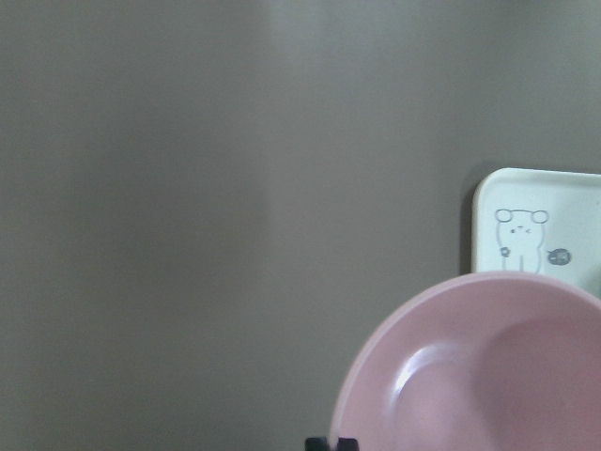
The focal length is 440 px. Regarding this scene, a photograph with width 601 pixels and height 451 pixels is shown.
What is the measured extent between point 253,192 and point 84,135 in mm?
122

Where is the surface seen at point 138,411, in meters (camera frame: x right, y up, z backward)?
(-0.112, -0.126, -0.300)

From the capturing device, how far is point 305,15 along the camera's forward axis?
350mm

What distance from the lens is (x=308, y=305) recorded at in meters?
0.337

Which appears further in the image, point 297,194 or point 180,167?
point 297,194

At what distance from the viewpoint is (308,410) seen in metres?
0.333

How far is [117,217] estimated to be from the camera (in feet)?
0.997

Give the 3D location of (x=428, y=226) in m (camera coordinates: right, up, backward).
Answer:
(0.108, 0.001, -0.371)

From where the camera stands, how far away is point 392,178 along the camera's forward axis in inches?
14.34

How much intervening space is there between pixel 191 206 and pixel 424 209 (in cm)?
19.2

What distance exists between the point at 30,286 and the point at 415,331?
0.247 meters

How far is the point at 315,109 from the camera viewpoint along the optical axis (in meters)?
0.348

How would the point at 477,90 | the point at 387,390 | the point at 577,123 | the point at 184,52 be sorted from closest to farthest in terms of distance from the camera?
the point at 387,390 < the point at 184,52 < the point at 477,90 < the point at 577,123

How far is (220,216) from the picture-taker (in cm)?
32.3

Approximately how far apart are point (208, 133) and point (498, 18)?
0.947 ft

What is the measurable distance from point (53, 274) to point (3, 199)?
5.9 centimetres

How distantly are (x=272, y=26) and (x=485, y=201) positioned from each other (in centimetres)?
23.2

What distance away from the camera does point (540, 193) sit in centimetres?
40.0

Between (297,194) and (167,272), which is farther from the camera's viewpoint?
(297,194)

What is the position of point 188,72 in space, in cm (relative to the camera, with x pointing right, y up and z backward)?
(-8.3, 11.5, -32.3)

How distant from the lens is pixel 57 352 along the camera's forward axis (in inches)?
11.37

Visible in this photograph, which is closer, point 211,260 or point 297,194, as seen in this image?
point 211,260

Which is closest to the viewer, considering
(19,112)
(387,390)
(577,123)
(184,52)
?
(387,390)
